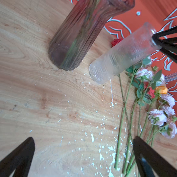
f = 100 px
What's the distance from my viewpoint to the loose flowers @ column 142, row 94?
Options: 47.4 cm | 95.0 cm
47.4 cm

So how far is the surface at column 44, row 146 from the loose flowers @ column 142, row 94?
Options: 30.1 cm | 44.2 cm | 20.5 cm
44.2 cm

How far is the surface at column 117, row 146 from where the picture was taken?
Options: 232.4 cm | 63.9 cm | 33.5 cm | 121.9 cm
33.5 cm

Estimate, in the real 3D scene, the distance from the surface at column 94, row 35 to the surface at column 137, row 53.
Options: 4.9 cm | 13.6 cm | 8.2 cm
13.6 cm

